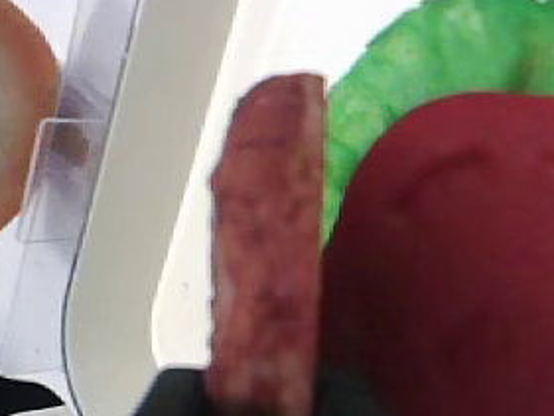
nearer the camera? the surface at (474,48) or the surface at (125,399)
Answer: Between the surface at (474,48) and the surface at (125,399), the lens is nearest to the surface at (474,48).
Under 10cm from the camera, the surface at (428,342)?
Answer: no
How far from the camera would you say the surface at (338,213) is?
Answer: Measured from the camera, the surface at (338,213) is 18.5cm away.
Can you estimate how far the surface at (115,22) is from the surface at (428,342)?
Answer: Going straight from the surface at (428,342) to the surface at (115,22) covers 16.9cm.
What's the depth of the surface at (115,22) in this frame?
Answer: Seen from the camera, the surface at (115,22) lies at a depth of 29.2cm.
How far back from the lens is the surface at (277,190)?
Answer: Seen from the camera, the surface at (277,190) lies at a depth of 11.1cm.
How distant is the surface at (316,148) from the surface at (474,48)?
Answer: The vector from the surface at (474,48) to the surface at (316,148) has a length of 6.2cm.
